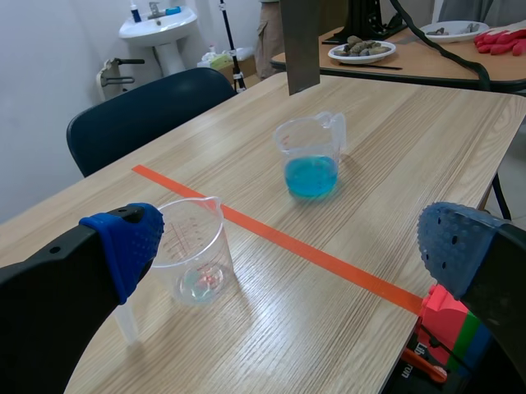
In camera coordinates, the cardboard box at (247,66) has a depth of 2.326 m.
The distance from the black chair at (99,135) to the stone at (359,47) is 0.690 m.
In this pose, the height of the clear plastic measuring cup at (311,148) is 0.084 m.
